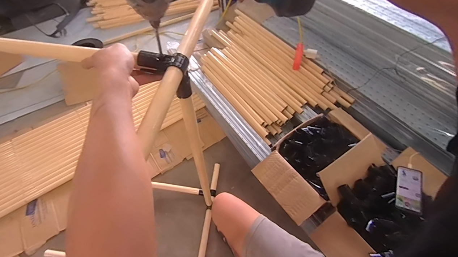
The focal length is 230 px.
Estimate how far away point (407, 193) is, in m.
0.789
